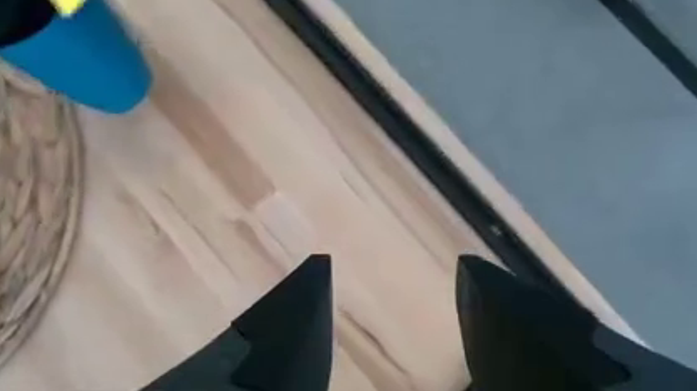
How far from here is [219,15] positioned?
0.453 metres

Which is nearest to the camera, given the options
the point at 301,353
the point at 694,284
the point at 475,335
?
the point at 301,353

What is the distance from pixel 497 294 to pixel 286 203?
13.72 inches

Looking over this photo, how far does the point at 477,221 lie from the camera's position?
43.4cm

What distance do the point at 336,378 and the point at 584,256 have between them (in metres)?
1.034

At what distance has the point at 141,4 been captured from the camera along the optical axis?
17.72 inches

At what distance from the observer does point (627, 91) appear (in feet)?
4.437

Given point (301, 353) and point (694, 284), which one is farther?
point (694, 284)

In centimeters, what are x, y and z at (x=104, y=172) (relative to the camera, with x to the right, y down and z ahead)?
(-18.8, -1.8, 42.1)

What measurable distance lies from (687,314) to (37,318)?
1355 mm

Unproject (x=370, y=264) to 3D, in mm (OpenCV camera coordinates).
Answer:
(17, 53, 423)

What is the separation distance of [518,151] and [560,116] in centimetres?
14.3

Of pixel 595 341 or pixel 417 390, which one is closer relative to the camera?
pixel 595 341

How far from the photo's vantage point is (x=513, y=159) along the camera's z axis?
1300mm

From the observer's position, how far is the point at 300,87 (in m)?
0.447

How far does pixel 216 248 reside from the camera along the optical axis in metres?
0.416

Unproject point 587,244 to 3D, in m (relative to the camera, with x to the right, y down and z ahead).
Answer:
(0.564, 0.116, 1.277)

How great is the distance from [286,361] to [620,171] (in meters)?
1.419

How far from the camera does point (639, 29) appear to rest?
4.547ft

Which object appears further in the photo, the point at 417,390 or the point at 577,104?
the point at 577,104

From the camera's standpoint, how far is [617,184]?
1.306m

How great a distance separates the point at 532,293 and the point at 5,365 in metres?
0.422

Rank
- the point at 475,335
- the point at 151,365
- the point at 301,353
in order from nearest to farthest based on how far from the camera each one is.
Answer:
the point at 301,353 < the point at 475,335 < the point at 151,365
